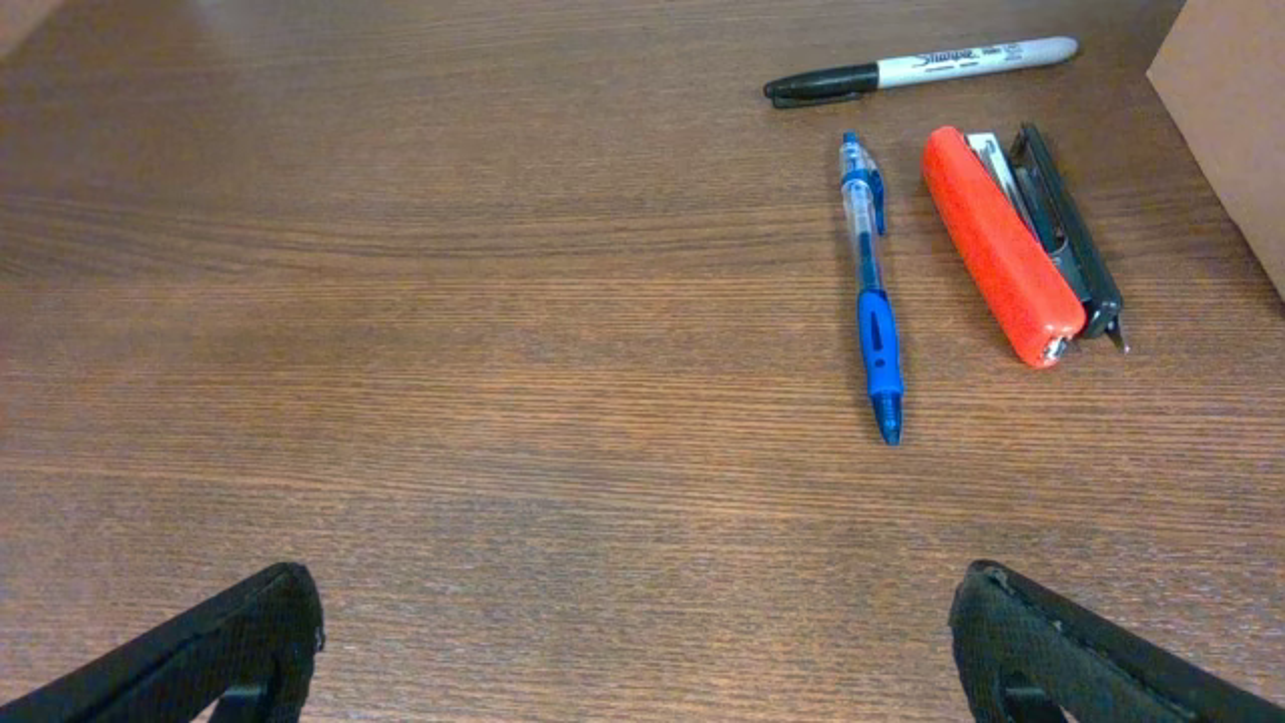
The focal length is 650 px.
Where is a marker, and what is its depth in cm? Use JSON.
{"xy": [824, 87], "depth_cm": 29.7}
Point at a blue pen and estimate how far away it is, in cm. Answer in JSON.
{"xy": [864, 181], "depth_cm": 26.0}
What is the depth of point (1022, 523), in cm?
19.1
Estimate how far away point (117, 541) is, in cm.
23.4
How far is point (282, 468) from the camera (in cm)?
24.0
